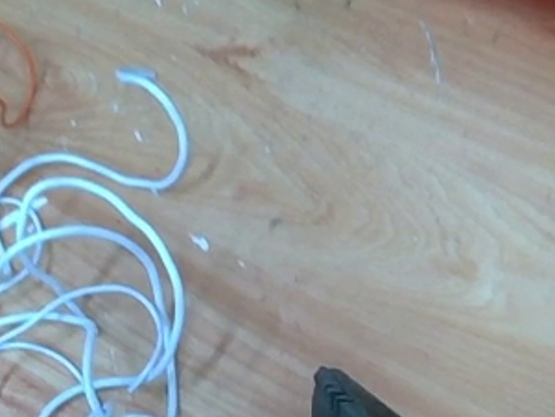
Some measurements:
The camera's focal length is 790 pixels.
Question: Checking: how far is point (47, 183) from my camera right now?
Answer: Maybe 27.6cm.

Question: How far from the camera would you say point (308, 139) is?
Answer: 27.9cm from the camera.

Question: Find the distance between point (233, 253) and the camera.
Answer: Around 26.6cm.

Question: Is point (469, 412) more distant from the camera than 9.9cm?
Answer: Yes.

